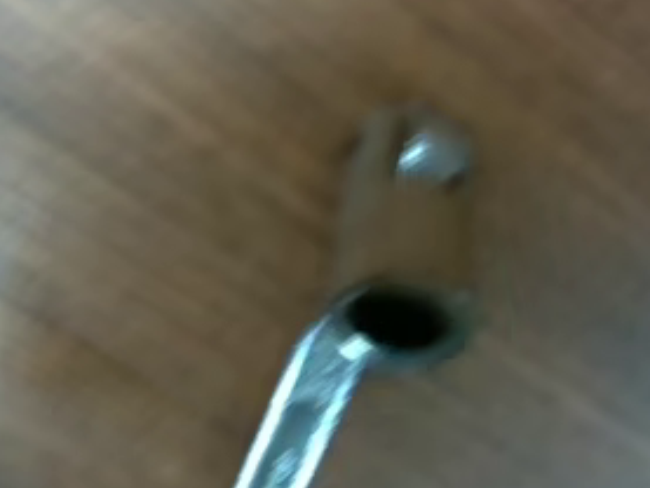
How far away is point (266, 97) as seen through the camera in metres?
0.11

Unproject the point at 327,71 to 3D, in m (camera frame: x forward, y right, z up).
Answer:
(0.109, 0.000, 0.024)

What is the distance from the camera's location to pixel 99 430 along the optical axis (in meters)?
0.12

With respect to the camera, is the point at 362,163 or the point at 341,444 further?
the point at 341,444

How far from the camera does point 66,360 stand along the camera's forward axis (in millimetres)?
117

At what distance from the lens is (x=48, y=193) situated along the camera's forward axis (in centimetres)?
11.0

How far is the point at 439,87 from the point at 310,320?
0.04 meters

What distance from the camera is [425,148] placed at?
102 mm

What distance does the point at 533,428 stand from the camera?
128 millimetres

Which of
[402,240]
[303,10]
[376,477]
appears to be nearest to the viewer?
[402,240]

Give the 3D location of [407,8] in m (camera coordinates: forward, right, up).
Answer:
(0.107, 0.010, 0.031)

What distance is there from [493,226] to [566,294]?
0.63 inches

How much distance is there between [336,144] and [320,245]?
1.5cm

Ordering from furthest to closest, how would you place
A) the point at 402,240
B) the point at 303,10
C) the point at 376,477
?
the point at 376,477, the point at 303,10, the point at 402,240

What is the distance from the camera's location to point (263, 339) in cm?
11.9

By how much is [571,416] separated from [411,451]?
0.03m

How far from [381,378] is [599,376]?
34mm

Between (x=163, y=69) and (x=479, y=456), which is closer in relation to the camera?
(x=163, y=69)

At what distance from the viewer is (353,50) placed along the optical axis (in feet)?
0.35

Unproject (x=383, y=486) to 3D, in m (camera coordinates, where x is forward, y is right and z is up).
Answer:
(0.129, 0.010, -0.041)

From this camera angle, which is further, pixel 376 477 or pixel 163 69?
pixel 376 477

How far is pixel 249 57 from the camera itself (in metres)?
0.11
